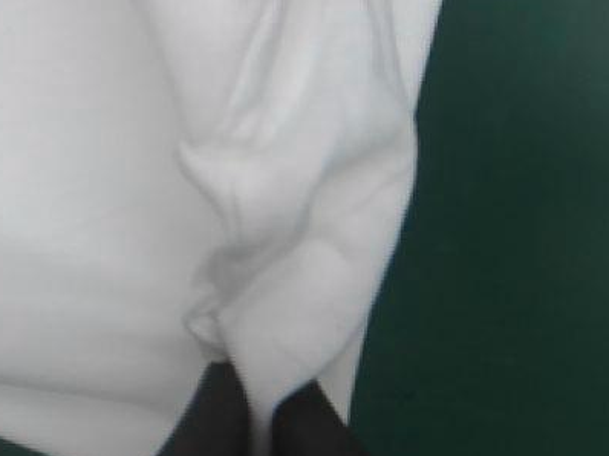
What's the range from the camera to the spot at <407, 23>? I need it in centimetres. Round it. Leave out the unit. 15
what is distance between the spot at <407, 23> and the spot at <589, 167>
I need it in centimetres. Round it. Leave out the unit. 5
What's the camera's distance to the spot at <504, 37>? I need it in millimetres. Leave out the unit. 160
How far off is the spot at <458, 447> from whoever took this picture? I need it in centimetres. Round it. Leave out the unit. 19
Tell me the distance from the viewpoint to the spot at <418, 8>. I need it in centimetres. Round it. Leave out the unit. 15
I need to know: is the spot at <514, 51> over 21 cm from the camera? Nope
